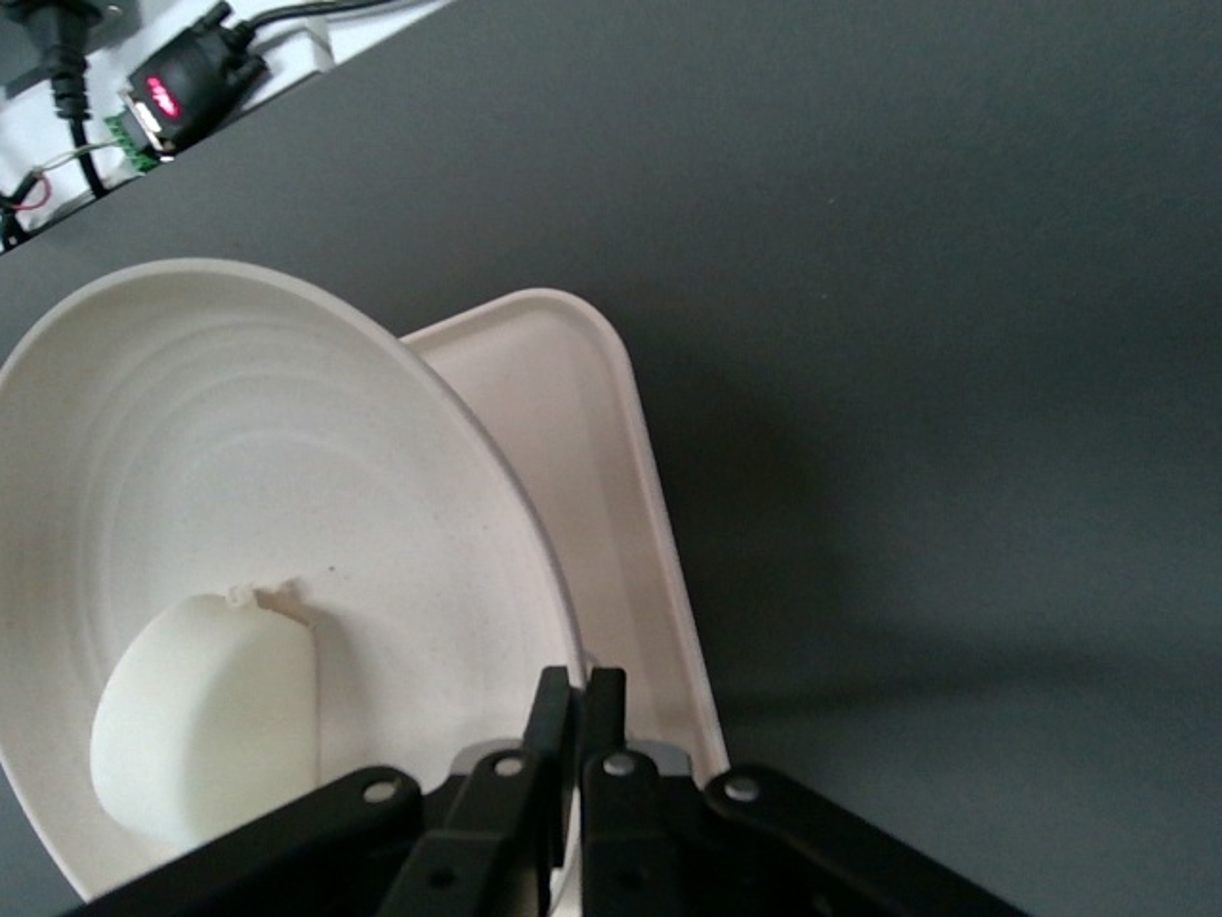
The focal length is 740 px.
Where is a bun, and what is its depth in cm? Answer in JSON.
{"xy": [201, 719], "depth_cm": 18.1}
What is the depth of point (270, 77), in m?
0.305
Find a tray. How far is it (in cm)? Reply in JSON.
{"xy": [590, 480], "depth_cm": 25.0}
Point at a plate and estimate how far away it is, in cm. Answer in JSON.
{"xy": [249, 499], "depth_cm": 20.6}
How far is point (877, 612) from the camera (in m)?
0.221
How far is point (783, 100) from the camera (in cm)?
22.7
